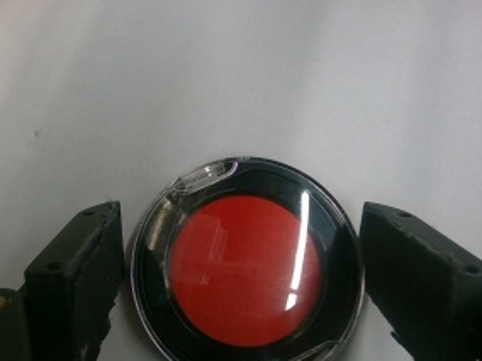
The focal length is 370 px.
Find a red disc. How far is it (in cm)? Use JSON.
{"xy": [245, 273], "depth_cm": 10.1}
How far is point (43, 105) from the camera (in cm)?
12.4
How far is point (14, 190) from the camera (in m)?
0.12
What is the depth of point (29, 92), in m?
0.13
